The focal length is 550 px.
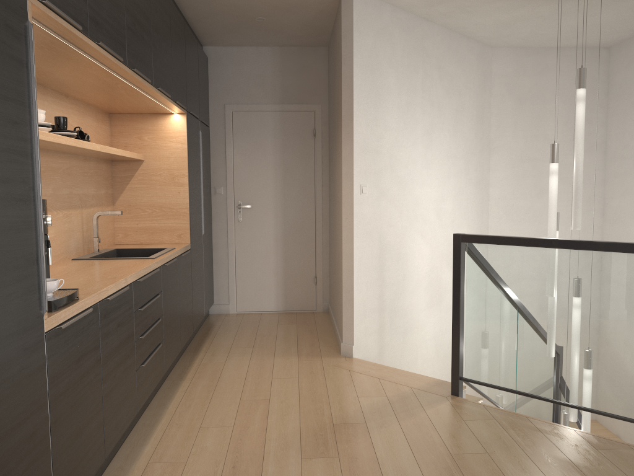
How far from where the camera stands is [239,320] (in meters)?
5.38

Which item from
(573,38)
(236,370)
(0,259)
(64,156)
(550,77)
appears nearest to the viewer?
(0,259)

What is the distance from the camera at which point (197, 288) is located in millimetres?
4694

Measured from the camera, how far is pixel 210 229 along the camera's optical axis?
5475 millimetres

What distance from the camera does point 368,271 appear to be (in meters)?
4.24

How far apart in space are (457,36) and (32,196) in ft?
14.2

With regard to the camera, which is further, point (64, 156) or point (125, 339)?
point (64, 156)

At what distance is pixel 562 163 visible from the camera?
18.8 ft

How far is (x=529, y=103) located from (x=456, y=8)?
173cm

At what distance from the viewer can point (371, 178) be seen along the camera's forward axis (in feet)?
13.8

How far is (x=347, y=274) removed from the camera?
4156 millimetres

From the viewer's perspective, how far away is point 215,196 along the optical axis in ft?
18.4

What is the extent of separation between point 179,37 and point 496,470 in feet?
11.5

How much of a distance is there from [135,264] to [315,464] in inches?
59.0

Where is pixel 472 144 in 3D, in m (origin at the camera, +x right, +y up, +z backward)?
(1.52, 0.91, -5.38)

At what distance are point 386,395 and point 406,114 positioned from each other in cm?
229

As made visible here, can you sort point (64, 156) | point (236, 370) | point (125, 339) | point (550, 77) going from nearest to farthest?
1. point (125, 339)
2. point (64, 156)
3. point (236, 370)
4. point (550, 77)

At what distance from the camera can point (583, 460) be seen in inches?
101

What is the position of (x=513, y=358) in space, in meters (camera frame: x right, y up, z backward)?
(1.12, -0.69, -3.14)

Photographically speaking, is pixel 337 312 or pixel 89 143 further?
pixel 337 312

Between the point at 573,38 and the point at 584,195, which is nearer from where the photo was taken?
the point at 573,38

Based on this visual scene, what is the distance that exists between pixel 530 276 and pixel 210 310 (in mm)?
3532

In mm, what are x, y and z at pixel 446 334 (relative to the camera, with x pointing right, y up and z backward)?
(1222, -917, -5198)
